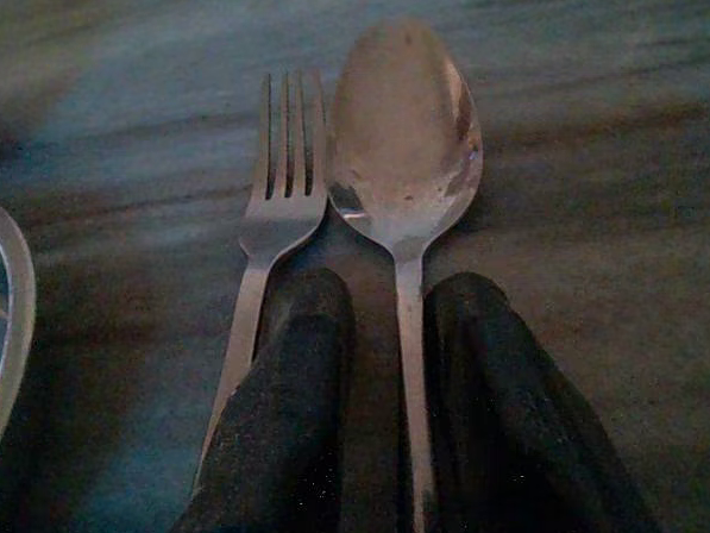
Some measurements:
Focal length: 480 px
[INFO] the spoon near (x=404, y=130) range from camera (centimetres): 12.7
[INFO] point (x=332, y=298) z-depth (centimetres): 9.4
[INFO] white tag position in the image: Not in view.
[INFO] viewer distance to point (x=620, y=421) (centimetres): 8.7
[INFO] can see the fork: Yes.
